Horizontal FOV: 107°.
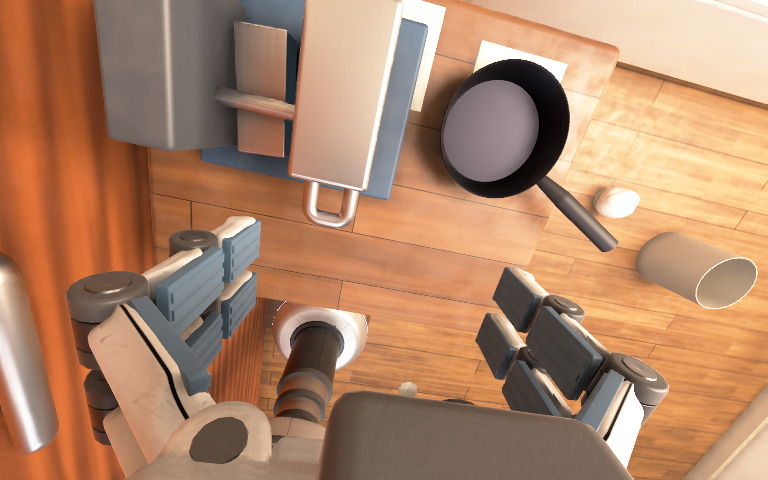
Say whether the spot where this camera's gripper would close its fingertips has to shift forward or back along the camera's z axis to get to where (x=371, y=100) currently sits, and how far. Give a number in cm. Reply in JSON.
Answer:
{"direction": "forward", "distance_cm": 7.2}

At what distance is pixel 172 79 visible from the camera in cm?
21.3

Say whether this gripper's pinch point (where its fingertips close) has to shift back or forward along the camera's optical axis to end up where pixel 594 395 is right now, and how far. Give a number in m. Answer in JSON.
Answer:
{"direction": "back", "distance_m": 0.075}

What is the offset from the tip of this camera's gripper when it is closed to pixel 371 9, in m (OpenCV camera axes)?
(-0.006, -0.183, 0.051)

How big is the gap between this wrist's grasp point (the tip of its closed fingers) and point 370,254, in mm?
281

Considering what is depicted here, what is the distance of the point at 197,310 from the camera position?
91 millimetres

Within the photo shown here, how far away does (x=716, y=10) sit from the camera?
65.4 centimetres

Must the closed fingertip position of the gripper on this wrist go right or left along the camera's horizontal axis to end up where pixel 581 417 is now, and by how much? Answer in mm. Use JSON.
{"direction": "right", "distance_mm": 48}

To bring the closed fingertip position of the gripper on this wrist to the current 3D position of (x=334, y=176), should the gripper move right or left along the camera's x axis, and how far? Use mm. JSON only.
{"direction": "left", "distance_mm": 38}

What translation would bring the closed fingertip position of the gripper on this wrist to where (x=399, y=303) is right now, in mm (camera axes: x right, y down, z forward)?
(28, 78, 312)

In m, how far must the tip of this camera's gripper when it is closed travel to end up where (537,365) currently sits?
0.079

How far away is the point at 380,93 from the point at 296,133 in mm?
72

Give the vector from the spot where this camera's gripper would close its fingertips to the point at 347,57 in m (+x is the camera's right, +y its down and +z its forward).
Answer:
(-0.024, -0.156, 0.061)

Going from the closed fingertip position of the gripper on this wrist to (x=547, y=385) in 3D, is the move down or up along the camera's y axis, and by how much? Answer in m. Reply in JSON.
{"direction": "down", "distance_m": 0.034}

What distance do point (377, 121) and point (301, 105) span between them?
0.059 m

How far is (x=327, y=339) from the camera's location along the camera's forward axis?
986 mm

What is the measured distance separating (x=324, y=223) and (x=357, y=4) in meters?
0.181

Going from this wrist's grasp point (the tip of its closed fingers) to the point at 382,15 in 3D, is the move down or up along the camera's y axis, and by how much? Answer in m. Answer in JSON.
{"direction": "up", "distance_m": 0.180}

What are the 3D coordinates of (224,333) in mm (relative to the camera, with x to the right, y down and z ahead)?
(-68, 40, 122)

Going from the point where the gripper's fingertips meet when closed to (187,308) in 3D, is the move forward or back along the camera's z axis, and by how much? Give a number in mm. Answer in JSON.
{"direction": "back", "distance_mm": 63}
